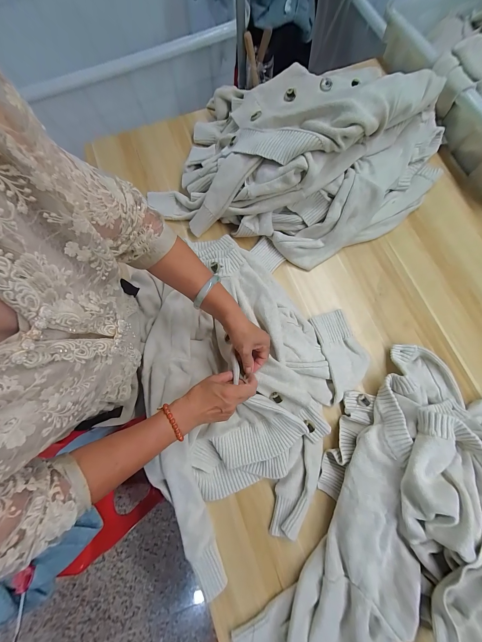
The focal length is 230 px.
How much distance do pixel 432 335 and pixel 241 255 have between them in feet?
1.624

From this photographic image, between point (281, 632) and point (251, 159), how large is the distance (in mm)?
914

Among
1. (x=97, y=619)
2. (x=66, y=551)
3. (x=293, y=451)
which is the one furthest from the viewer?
(x=97, y=619)

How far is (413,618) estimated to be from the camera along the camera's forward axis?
0.380 meters

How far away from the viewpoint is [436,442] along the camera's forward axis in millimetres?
390

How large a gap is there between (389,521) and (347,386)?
0.778 ft

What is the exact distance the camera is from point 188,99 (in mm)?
842

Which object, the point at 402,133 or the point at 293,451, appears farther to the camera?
the point at 402,133

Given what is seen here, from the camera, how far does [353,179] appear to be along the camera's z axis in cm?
49.3

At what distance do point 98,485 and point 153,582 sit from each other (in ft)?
3.950

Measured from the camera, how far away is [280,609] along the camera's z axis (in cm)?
42.9

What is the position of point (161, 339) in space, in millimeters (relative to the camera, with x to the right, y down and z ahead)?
(-169, 38, 504)

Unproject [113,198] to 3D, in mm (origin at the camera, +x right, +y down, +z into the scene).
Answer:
(-155, -152, 285)

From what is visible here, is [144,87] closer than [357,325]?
No

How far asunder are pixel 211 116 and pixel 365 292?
2.262ft

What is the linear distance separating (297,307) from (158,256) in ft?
1.086

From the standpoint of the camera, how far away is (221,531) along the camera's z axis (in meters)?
0.465

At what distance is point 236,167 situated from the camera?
513 millimetres

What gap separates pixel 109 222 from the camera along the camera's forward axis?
0.289 meters

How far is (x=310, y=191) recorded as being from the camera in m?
0.499

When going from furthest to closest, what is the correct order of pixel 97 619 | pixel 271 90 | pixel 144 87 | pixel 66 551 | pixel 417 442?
pixel 97 619 → pixel 144 87 → pixel 66 551 → pixel 271 90 → pixel 417 442

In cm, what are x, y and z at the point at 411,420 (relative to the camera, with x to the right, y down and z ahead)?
(33.4, 19.1, 43.6)

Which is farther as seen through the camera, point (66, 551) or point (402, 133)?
point (66, 551)
